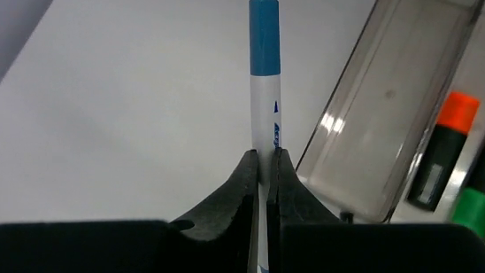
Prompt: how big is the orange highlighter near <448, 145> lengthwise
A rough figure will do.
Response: About 106 mm.

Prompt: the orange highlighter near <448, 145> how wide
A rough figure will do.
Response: About 27 mm across.

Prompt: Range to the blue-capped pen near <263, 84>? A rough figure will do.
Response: I'd estimate 142 mm.

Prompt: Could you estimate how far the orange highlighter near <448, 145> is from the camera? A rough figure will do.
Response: That's 294 mm.

